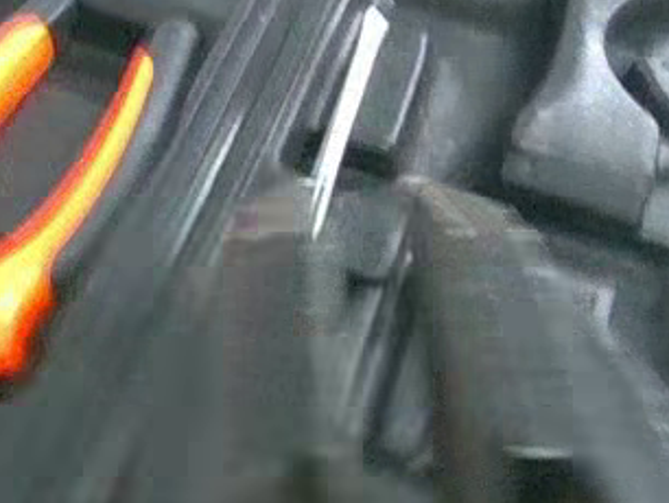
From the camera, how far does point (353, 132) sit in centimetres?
18.3

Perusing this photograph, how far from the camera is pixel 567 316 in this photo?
72 millimetres

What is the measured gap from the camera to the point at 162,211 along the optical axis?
16.0cm

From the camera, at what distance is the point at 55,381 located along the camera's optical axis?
5.65 inches

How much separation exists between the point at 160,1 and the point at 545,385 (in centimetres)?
15.5

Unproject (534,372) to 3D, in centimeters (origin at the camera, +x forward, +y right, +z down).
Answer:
(6.7, 1.5, 0.9)

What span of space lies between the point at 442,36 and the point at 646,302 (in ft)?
0.260

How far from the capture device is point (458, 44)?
0.696 feet

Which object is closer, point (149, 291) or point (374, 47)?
point (149, 291)

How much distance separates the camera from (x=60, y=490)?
134mm

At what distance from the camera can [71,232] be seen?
0.522ft

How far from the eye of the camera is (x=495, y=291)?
7.4cm

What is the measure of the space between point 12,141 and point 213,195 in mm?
48

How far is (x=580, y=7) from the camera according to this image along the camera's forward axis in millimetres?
207

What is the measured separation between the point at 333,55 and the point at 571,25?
59mm

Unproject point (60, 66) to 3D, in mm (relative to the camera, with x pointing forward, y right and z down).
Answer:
(187, -61, -41)

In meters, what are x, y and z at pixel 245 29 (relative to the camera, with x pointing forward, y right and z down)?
(0.187, -0.020, -0.049)

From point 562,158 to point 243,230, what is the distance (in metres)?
0.118

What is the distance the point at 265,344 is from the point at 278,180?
10.7 centimetres
